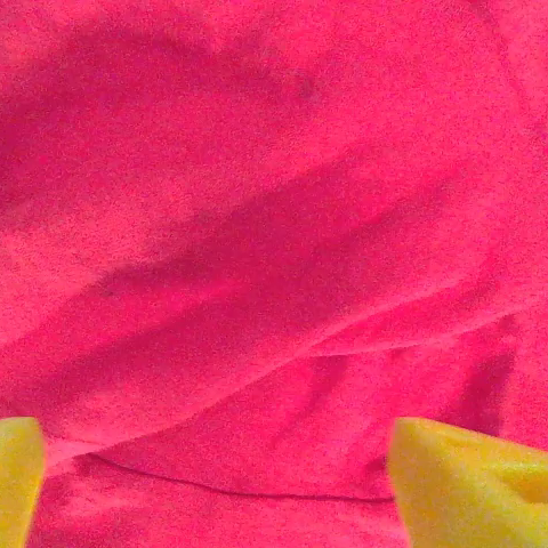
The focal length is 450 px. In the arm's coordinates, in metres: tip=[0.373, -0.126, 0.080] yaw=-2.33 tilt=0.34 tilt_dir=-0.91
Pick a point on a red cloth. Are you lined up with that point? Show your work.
Red cloth: pixel (217, 239)
Going straight down, the gripper lands at: (208, 375)
Error right in the picture ≈ 0.004 m
Error up in the picture ≈ 0.041 m
Picture right, in the arm's axes = (cos(yaw), sin(yaw)) = (cos(-2.33), sin(-2.33)) = (-0.688, -0.725)
Picture up, in the arm's axes = (-sin(yaw), cos(yaw)) = (0.725, -0.688)
Move = error right * picture right + error up * picture up = 0.004 * (-0.688, -0.725) + 0.041 * (0.725, -0.688) = (0.027, -0.031) m
New position = tip + move = (0.373, -0.126) + (0.027, -0.031) = (0.400, -0.157) m
Length of the move = sqrt(0.027^2 + (-0.031)^2) = 0.041 m
Lined up (within 0.02 m)? 0.041 >= 0.02, so no
